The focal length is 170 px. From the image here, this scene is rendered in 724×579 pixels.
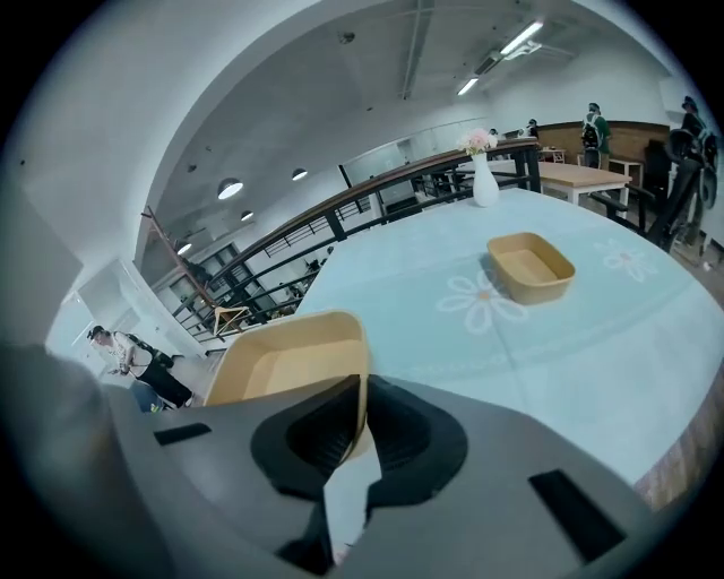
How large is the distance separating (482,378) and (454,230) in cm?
47.2

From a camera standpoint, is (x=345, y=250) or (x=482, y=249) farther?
(x=345, y=250)

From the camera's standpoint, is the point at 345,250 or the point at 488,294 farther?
the point at 345,250

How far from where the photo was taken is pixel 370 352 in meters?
0.27

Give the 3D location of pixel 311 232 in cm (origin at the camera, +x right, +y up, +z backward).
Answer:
(-211.9, 243.2, -649.3)

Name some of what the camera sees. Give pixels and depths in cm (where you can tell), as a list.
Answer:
- tan paper container [283, 369]
- white vase [483, 181]: 50.3 cm

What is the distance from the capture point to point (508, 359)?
0.553 ft

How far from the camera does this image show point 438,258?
0.41 metres

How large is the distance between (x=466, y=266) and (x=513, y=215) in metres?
0.33

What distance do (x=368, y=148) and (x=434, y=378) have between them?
6641 mm

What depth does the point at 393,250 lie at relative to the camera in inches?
21.86

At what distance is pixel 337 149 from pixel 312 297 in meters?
6.27

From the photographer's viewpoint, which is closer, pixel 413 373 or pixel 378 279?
pixel 413 373

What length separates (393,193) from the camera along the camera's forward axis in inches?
228.25

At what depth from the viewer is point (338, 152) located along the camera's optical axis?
4703 mm

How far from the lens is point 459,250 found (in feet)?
1.31

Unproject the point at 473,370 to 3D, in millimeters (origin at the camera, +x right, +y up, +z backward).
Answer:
(135, -96, -182)

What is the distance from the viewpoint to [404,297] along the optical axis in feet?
1.14
